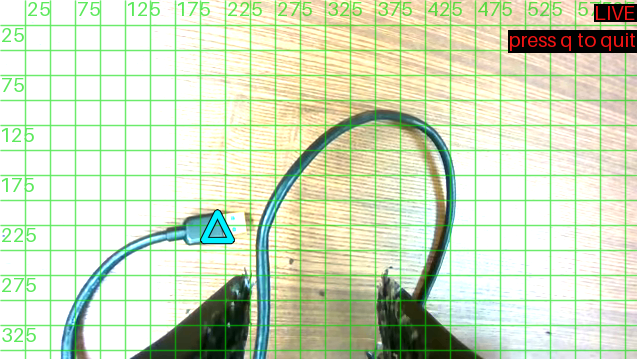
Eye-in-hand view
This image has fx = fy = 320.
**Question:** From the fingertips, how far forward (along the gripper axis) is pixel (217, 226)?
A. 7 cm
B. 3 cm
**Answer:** A

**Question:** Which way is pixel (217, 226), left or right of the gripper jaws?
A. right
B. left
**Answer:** B

